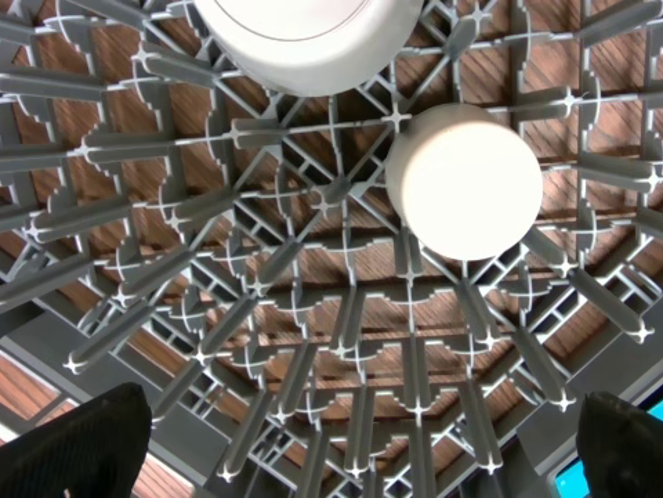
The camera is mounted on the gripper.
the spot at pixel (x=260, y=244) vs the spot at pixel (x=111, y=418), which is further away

the spot at pixel (x=260, y=244)

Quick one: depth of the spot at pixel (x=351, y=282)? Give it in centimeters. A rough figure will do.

~30 centimeters

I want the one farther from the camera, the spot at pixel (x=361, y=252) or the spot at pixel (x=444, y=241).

the spot at pixel (x=361, y=252)

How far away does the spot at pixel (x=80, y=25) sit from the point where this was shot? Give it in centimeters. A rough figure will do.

~28 centimeters

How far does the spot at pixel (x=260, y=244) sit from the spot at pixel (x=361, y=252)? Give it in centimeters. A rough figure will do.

~7 centimeters

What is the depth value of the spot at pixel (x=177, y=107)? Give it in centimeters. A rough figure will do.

~30 centimeters

